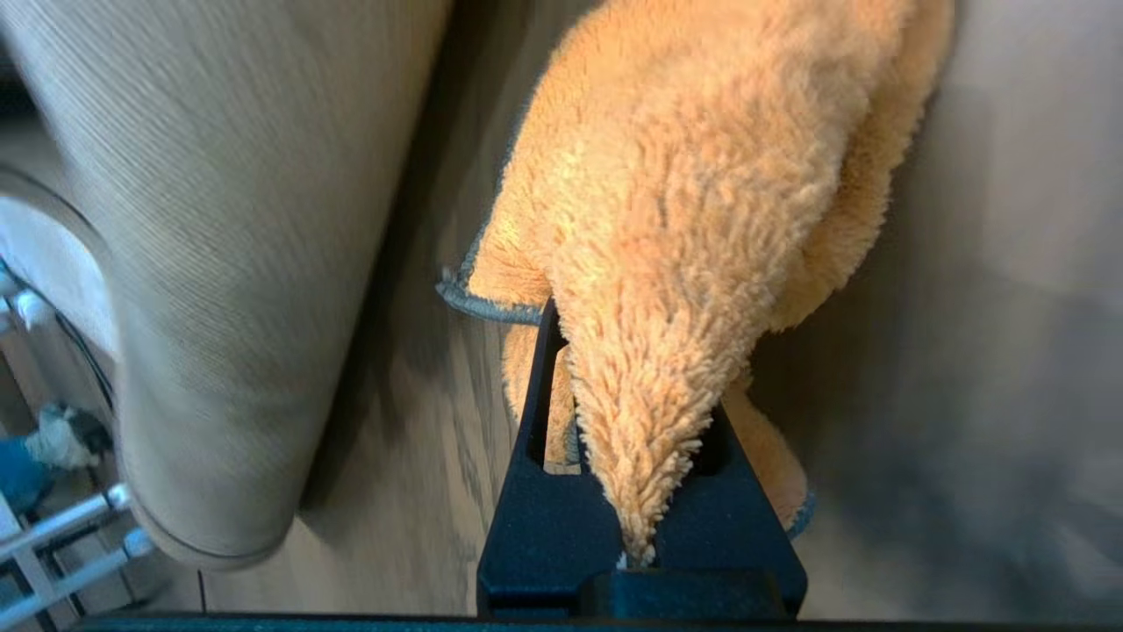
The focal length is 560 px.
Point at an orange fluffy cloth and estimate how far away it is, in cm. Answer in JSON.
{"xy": [723, 115], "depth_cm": 8.6}
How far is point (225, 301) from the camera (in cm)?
19.4
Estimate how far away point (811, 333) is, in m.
0.15
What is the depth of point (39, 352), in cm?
108.5
